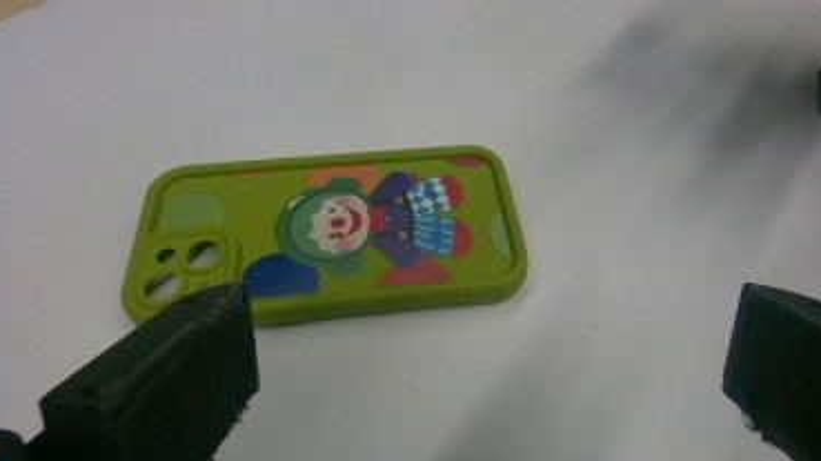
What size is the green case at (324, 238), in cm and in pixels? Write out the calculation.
True span ≈ 14.8 cm
Opposite edges: (133, 252), (517, 224)
Apparent span = sqrt((517 - 133)^2 + (252 - 224)^2) = 385 px
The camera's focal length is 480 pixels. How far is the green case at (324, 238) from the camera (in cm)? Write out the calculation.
Depth = focal length * true span / apparent span = 480 * 14.8 / 385 = 18.5 cm
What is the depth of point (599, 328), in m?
0.183
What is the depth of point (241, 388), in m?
0.081
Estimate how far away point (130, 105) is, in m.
0.244
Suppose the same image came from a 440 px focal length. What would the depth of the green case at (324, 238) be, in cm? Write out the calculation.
Depth = focal length * true span / apparent span = 440 * 14.8 / 385 = 16.9 cm
